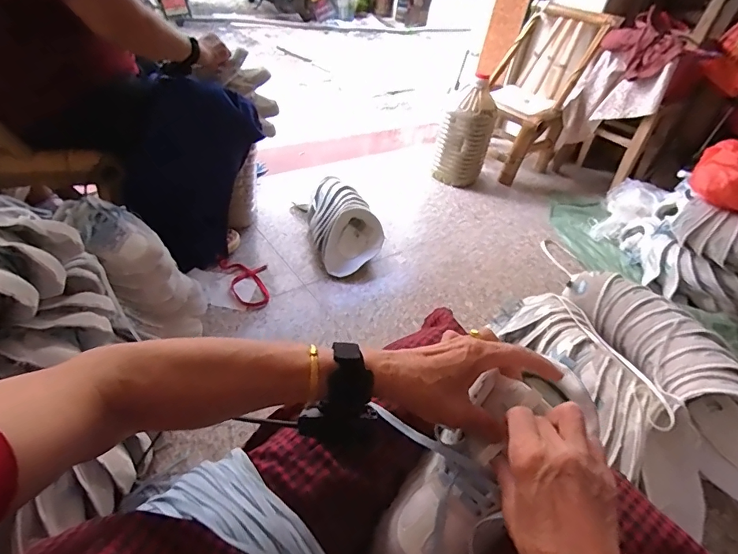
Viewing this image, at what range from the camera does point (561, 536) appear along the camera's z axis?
0.296 metres

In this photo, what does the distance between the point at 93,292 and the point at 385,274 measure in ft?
2.481

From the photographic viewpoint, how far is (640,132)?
1643 millimetres

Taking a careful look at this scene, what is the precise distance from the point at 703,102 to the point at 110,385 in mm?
2212

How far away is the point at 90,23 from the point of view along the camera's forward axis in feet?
2.658

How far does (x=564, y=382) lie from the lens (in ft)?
1.404

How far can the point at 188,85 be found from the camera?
1.025 m

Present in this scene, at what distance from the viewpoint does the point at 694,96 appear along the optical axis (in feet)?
5.772

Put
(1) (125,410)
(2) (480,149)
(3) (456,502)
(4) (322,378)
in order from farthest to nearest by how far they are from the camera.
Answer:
1. (2) (480,149)
2. (3) (456,502)
3. (4) (322,378)
4. (1) (125,410)

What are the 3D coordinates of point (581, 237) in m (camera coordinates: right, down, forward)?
(0.741, -0.142, 1.553)

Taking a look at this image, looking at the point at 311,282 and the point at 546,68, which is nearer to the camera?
the point at 311,282

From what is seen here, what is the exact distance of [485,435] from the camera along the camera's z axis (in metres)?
0.412

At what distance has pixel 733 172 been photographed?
45.32 inches

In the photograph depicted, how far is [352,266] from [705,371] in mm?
807

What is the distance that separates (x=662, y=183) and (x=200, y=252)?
70.32 inches

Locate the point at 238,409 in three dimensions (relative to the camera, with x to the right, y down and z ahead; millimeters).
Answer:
(-104, 105, 351)

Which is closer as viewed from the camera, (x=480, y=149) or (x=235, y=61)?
(x=235, y=61)

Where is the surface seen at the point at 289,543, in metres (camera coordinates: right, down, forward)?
(-0.065, 0.216, 0.365)

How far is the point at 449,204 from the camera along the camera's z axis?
1626 mm

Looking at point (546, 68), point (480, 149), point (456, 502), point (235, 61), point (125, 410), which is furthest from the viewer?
point (546, 68)

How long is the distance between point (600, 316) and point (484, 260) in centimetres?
50.0

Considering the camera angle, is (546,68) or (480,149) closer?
(480,149)

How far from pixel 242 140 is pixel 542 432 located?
1014 mm
